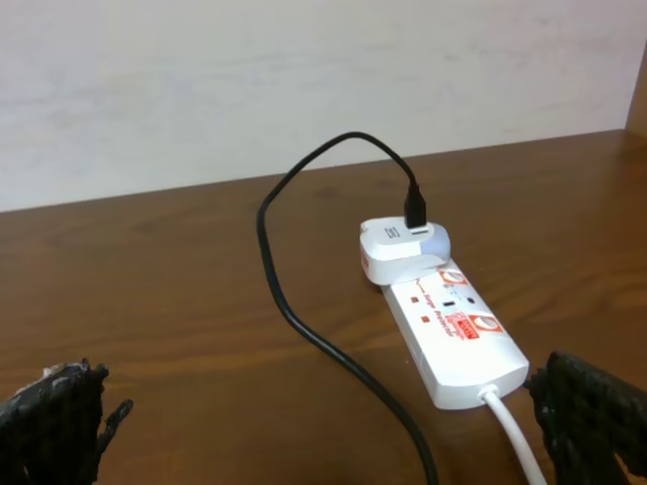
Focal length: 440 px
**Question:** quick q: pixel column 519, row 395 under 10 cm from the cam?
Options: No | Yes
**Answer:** No

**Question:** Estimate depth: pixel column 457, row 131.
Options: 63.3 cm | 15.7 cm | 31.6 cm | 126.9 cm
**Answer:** 63.3 cm

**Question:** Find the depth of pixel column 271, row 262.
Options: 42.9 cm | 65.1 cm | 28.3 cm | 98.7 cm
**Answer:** 42.9 cm

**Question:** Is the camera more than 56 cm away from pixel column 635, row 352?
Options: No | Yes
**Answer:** No

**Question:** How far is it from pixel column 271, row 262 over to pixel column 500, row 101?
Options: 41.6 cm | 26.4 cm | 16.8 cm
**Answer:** 41.6 cm

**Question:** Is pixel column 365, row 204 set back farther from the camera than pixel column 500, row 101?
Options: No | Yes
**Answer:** No

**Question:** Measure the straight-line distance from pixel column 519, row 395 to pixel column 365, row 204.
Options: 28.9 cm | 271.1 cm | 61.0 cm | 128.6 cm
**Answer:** 28.9 cm

